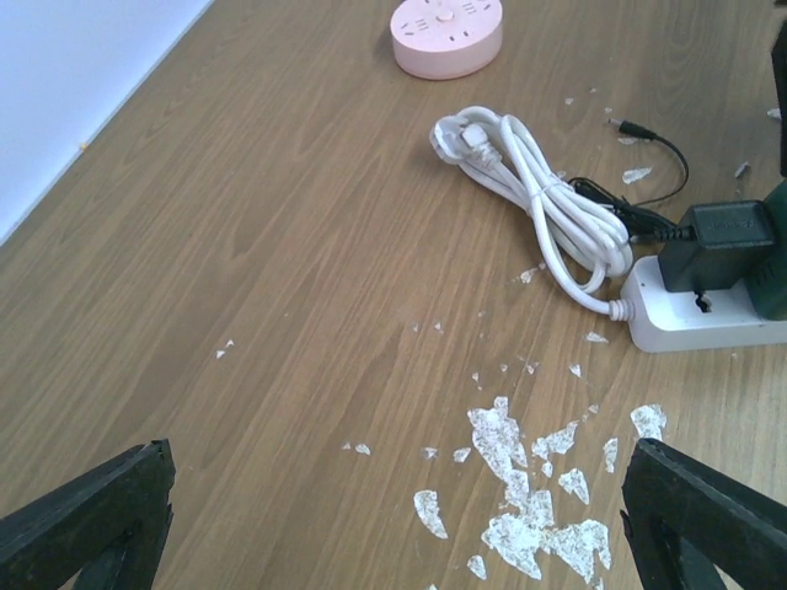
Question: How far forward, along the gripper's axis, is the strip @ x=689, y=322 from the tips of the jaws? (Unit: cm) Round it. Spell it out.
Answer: Sixteen centimetres

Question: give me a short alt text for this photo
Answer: a gripper above a wood-look surface with a white power strip, a bundled cord and scattered white flakes.

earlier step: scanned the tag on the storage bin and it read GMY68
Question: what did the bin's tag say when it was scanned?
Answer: it read GMY68

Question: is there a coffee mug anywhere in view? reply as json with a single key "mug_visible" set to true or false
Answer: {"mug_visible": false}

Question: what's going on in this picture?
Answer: two dark gripper fingers reach in over a brown wood-look surface with white flaky patches, a white power strip with its cord bundled up, some dark adapters and a round pink object.

